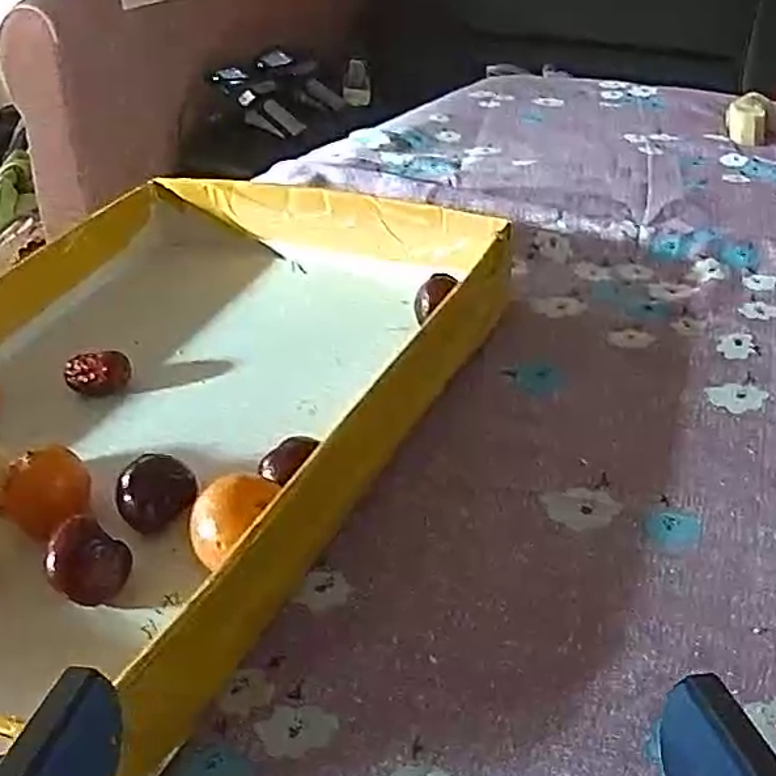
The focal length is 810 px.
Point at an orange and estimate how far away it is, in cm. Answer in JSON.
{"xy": [229, 507], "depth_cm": 24.7}
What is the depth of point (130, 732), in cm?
18.8
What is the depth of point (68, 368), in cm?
34.6
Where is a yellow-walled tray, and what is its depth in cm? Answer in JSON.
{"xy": [258, 312], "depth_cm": 39.7}
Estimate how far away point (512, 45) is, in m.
1.496
